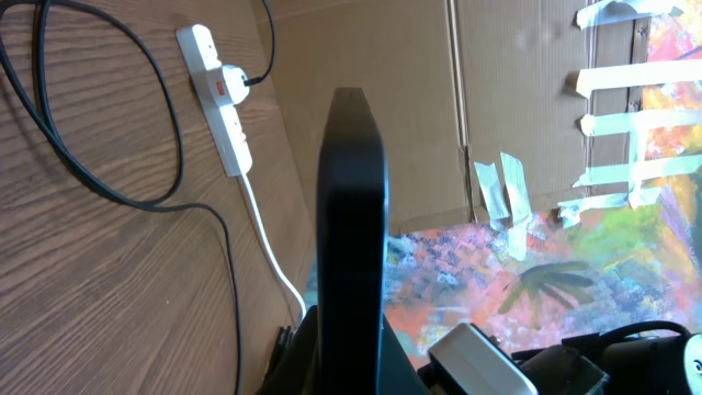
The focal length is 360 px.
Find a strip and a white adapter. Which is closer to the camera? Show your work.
Strip: at (652, 72), depth: about 81.7 cm
White adapter: at (217, 80), depth: about 46.1 cm
Compare the depths: 46.1 < 81.7
Closer: white adapter
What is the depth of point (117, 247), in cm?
29.8
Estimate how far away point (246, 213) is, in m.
0.570
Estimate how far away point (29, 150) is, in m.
0.238
